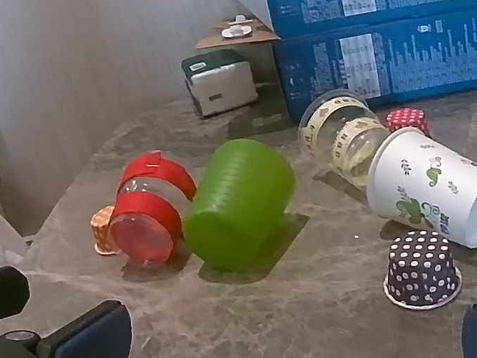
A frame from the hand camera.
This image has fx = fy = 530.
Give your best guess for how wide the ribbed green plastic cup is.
6.5cm.
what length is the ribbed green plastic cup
9.9cm.
